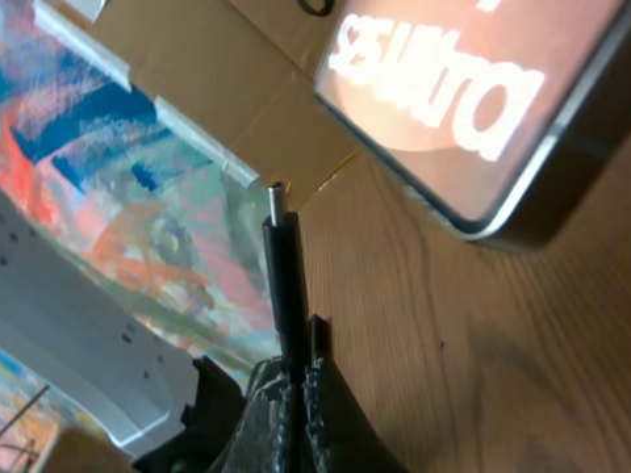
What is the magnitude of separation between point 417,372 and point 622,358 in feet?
0.50

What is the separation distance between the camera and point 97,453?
140.1cm

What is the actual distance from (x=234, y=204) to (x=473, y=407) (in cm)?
63.5

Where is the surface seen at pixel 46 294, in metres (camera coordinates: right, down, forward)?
(-0.169, 0.037, 0.256)

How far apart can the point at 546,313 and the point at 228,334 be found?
2.796 ft

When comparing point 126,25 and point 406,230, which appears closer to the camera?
point 406,230

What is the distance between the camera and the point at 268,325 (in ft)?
3.41

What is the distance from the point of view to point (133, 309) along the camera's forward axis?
3.301ft

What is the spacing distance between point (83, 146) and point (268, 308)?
1.730 ft

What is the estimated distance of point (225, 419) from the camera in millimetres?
322

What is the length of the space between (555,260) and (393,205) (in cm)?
25.6

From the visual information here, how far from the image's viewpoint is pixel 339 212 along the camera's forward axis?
0.69 m

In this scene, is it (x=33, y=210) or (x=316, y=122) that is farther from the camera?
(x=33, y=210)

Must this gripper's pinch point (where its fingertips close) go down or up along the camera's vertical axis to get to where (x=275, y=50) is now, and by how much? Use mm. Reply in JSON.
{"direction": "up", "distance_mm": 337}

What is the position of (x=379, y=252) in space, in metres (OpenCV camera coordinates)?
(0.078, 0.020, 0.534)

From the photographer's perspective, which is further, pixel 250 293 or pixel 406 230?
pixel 250 293

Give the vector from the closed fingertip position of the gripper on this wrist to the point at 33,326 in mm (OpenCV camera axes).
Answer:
(-167, 21, 155)

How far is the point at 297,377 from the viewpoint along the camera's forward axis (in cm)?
8.5

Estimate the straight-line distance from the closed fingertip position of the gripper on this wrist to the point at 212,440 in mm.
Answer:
251

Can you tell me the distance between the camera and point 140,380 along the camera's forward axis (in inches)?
11.21

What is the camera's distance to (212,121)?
2.458ft

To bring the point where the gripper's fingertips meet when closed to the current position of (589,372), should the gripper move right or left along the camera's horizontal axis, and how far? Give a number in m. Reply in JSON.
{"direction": "right", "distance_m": 0.176}

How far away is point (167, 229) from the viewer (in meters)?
0.88

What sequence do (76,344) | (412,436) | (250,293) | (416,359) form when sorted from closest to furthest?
(76,344)
(412,436)
(416,359)
(250,293)

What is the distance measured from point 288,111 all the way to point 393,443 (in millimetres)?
563

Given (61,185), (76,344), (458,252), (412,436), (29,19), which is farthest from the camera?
(61,185)

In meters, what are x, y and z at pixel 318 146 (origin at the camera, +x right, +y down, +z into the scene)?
(0.005, -0.164, 0.780)
